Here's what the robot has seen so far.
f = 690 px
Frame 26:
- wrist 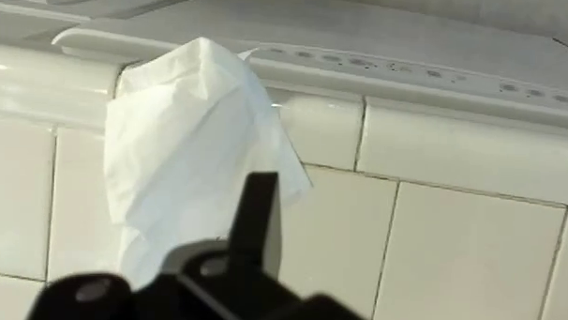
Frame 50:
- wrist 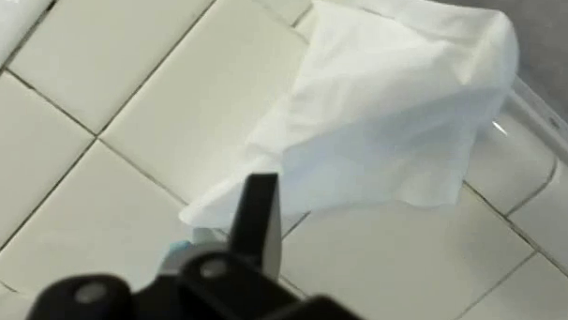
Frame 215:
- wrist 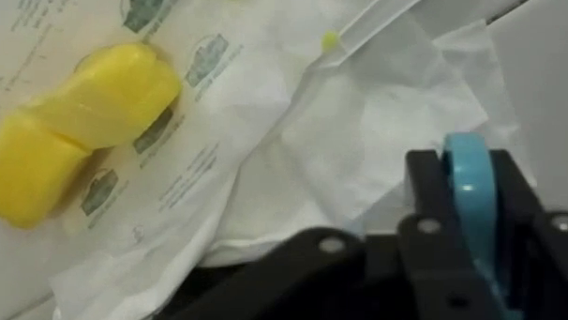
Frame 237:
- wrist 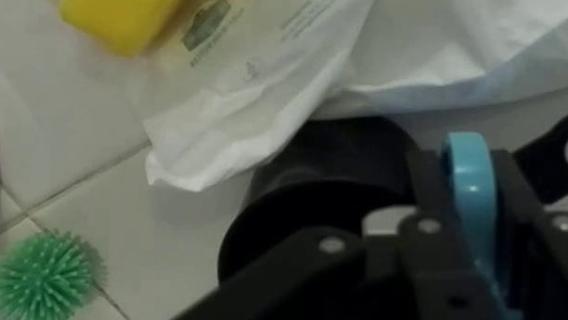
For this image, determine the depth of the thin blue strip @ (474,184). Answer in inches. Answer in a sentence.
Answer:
That's 5.9 inches.
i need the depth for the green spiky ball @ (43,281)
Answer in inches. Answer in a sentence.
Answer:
The camera is 11.4 inches from the green spiky ball @ (43,281).
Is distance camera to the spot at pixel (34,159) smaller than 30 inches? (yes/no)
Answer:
yes
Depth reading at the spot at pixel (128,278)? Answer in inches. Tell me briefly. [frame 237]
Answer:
12.5 inches from the camera.
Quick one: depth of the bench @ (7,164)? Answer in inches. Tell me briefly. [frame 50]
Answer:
Estimated at 15.0 inches.
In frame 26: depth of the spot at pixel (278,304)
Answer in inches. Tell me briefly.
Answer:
Somewhere near 4.1 inches.
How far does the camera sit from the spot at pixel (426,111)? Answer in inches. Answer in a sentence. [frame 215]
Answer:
I'd estimate 10.1 inches.
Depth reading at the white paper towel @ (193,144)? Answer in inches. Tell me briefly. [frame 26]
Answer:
Estimated at 15.8 inches.
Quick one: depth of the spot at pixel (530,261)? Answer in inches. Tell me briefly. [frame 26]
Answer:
About 17.5 inches.
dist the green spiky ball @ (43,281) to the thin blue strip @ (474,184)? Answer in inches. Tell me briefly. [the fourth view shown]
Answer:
7.9 inches or so.
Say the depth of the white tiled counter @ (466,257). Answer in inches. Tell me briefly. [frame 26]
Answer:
17.7 inches.
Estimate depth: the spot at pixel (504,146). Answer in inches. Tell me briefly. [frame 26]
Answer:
Roughly 16.7 inches from the viewpoint.
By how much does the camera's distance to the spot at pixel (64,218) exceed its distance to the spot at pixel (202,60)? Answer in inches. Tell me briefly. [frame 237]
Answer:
2.4 inches farther.
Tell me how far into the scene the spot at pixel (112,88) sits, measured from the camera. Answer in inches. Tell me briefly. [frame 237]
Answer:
10.8 inches from the camera.
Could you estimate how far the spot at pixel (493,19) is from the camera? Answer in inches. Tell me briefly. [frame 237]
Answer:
8.6 inches.
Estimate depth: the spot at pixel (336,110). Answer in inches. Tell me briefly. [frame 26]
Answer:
Looks like 16.9 inches.
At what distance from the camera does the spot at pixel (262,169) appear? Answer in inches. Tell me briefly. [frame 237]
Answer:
Looks like 9.4 inches.
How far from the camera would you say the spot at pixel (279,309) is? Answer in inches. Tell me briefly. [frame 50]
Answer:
4.0 inches.
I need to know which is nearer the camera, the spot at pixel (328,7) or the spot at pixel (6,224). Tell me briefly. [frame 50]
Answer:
The spot at pixel (328,7), I think.
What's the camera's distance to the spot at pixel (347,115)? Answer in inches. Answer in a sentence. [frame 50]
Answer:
The spot at pixel (347,115) sits about 11.6 inches away.
